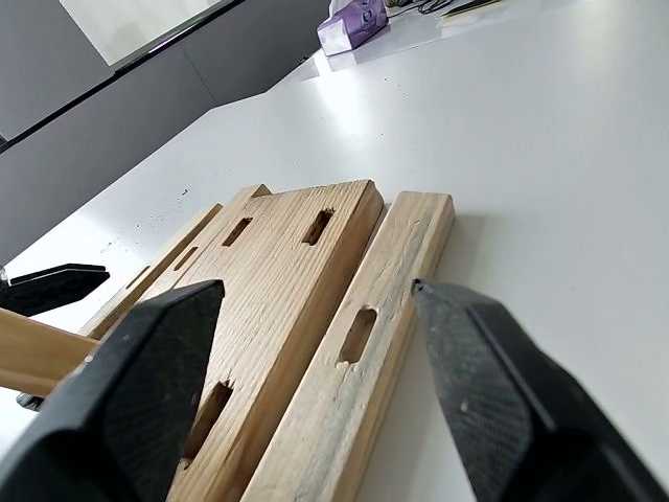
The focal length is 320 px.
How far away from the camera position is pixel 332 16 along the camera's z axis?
65.9 centimetres

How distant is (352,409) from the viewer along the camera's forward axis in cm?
12.7

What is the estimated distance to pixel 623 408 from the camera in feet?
0.339

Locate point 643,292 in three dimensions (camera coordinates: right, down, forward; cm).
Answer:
(12.5, 0.9, 12.4)

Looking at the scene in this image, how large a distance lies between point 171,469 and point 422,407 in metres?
0.095

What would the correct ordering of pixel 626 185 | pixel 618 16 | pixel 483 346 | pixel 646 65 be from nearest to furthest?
pixel 483 346 < pixel 626 185 < pixel 646 65 < pixel 618 16

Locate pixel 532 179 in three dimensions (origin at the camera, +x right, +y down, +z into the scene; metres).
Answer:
(0.124, -0.053, 0.190)

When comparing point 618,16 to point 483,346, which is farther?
point 618,16

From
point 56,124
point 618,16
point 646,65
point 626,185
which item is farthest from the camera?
point 56,124

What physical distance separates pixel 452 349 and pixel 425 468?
0.065 metres

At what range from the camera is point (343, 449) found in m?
0.119

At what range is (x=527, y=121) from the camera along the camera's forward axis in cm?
23.1

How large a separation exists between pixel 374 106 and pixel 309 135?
8.9 cm

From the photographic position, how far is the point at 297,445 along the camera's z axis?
0.127m

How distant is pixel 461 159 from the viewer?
9.25 inches

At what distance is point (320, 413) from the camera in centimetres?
13.2

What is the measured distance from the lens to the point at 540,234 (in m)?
0.162

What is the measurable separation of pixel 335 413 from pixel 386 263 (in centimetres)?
8.1

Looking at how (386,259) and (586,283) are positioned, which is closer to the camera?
(586,283)

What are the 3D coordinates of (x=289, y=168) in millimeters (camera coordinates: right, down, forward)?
(-43, -117, 371)

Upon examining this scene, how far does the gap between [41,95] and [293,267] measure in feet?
4.771

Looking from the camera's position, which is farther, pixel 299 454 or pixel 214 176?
pixel 214 176

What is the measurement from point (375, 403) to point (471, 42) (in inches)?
17.67
